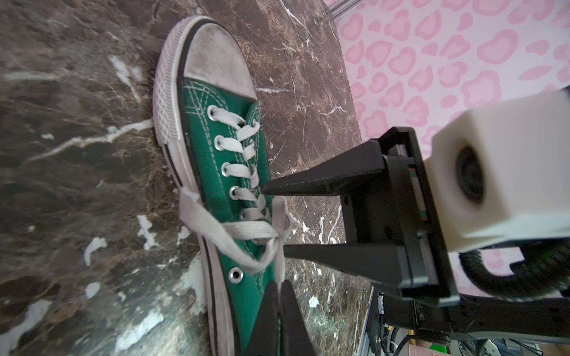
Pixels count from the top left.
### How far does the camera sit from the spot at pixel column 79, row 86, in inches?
I'd say 4.3 in.

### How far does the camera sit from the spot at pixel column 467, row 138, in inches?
I'd say 2.8 in.

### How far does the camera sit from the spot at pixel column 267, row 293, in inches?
I'd say 3.2 in.

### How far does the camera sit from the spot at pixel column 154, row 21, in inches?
I'd say 5.9 in.

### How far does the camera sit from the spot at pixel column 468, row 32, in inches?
I'd say 20.7 in.

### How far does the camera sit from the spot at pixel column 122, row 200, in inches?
I'd say 4.6 in.

